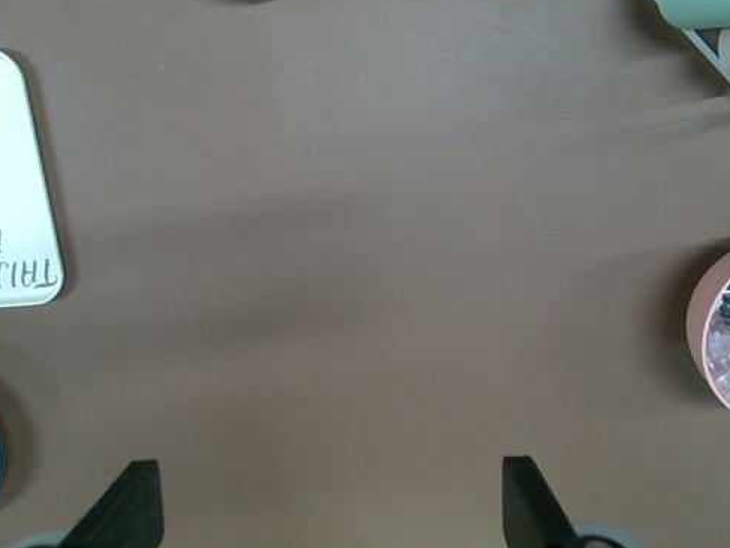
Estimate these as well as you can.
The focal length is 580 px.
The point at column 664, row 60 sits 0.57 meters from the camera.
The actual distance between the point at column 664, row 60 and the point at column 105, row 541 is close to 0.63 meters.
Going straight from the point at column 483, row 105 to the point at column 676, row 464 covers 0.48 meters.
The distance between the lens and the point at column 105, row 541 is 0.12 meters.
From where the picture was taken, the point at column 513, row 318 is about 0.64 meters away.
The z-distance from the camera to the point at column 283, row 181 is 0.60 meters.
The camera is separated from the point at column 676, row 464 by 0.69 meters.
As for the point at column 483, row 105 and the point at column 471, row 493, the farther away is the point at column 471, row 493.
